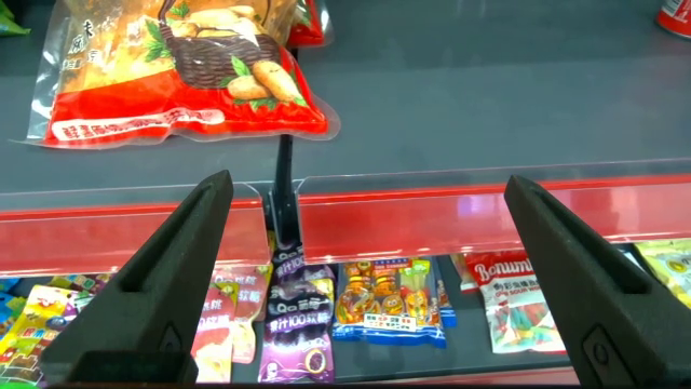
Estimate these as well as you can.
Question: I need to know which is nearer the camera, pixel x=639, y=26 or the snack bag located at x=185, y=65.
Answer: the snack bag located at x=185, y=65

Question: Tell me if pixel x=194, y=235 is nearer to the camera than 7 cm. (Y/N)
Answer: N

Question: dist the snack bag located at x=185, y=65 to pixel x=113, y=370 (centimetres)?
Answer: 20.0 cm

Question: What's the camera depth reading for pixel x=599, y=280 (centimetres)?
Answer: 8.2 cm

Question: Find which of pixel x=360, y=101 and pixel x=113, y=370 lies farther from the camera.
Answer: pixel x=360, y=101

Question: Estimate the distance from the camera to pixel x=639, y=185. (in centimetres)
Answer: 19.8 cm

Question: distance from pixel x=639, y=185 to pixel x=639, y=26 (centimetres)?
Answer: 21.0 cm

